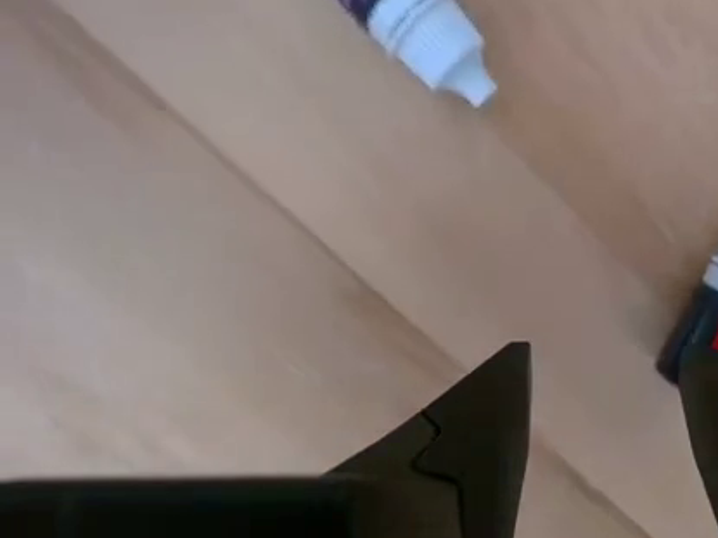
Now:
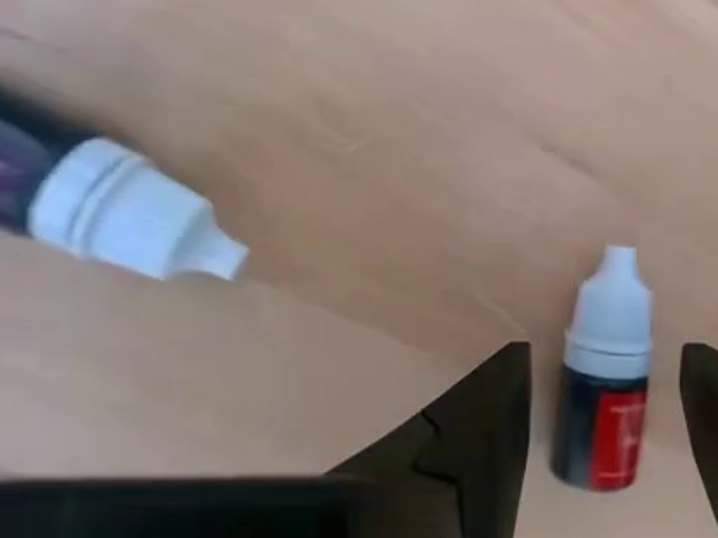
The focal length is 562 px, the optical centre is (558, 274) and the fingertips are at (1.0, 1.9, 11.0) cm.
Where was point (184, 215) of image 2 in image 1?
[463, 45]
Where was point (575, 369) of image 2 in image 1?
[711, 285]
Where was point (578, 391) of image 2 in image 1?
[708, 303]
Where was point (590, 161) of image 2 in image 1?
out of view
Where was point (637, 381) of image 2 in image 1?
out of view
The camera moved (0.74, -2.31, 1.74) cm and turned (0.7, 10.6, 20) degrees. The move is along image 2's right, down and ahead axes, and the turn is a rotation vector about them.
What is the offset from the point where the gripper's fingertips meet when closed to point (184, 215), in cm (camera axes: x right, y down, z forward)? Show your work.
In image 1: (463, 45)
Lens distortion: small
With the camera's turn undone = (463, 45) rotated by (-0.7, -10.6, -20) degrees = (276, 106)
Parallax in y = 106 − 215 = -109 px
Pixels from centre = 106 − 274 = -168 px
Depth = (focal length × move down − pixels from centre × move ahead) ÷ parallax = (562 × (-2.31) − (-168) × 1.74) ÷ (-109) = (-1298.22 − (-292.32)) ÷ (-109) = -1005.9 ÷ (-109) = 9.2 cm
Right of the camera = (x − centre x) × depth ÷ focal length = (184 − 558) × 9.2 ÷ 562 = -6.1 cm
Down from the camera = (y − centre y) × depth ÷ focal length = (215 − 274) × 9.2 ÷ 562 = -1.0 cm
From the fingertips = (right, down, depth) − fingertips = (-6.1, -1.0, 9.2) − (1.0, 1.9, 11.0) = (-7.1, -2.9, -1.8) cm
Between the fingers? no
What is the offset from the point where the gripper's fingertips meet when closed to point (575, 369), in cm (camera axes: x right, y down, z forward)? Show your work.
In image 1: (711, 285)
Lens distortion: small
With the camera's turn undone = (711, 285) rotated by (-0.7, -10.6, -20) degrees = (601, 258)
Parallax in y = 258 − 369 = -111 px
Pixels from centre = 258 − 274 = -16 px
Depth = (focal length × move down − pixels from centre × move ahead) ÷ parallax = (562 × (-2.31) − (-16) × 1.74) ÷ (-111) = (-1298.22 − (-27.84)) ÷ (-111) = -1270.38 ÷ (-111) = 11.4 cm
Right of the camera = (x − centre x) × depth ÷ focal length = (575 − 558) × 11.4 ÷ 562 = 0.3 cm
Down from the camera = (y − centre y) × depth ÷ focal length = (369 − 274) × 11.4 ÷ 562 = 1.9 cm
From the fingertips = (right, down, depth) − fingertips = (0.3, 1.9, 11.4) − (1.0, 1.9, 11.0) = (-0.7, 0.0, 0.4) cm
Between the fingers? yes
